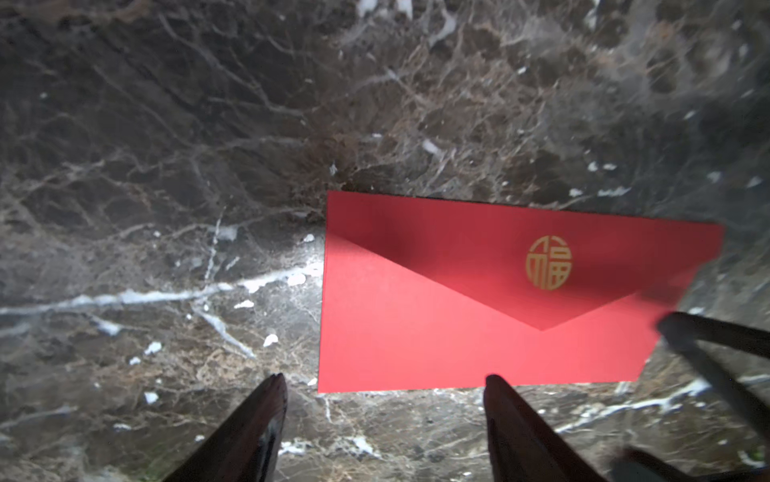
The gripper must shift which way to line up with the red envelope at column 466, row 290, left or right? Pretty sure it's right.
Along the approach axis only, how far from the fingertips to the red envelope? Roughly is fine. That'd be 53 mm.
